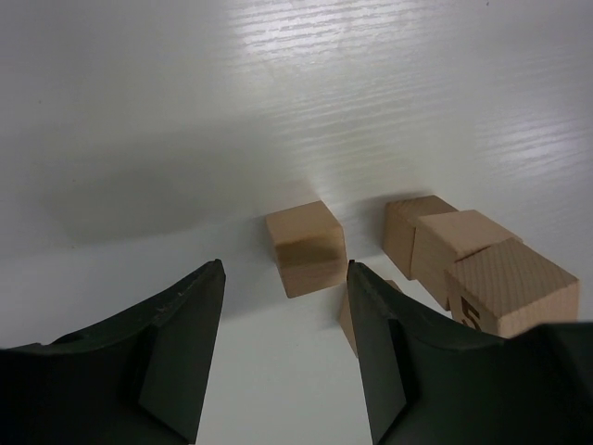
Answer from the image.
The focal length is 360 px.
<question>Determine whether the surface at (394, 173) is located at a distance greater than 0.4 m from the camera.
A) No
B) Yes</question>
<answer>A</answer>
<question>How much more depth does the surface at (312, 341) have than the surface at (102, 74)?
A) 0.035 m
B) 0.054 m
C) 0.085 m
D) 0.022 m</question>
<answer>C</answer>
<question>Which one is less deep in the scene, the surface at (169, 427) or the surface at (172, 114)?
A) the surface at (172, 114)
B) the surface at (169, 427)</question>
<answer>B</answer>
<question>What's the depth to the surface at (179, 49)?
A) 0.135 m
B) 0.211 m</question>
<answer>A</answer>
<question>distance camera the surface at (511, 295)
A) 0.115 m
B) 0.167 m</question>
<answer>A</answer>
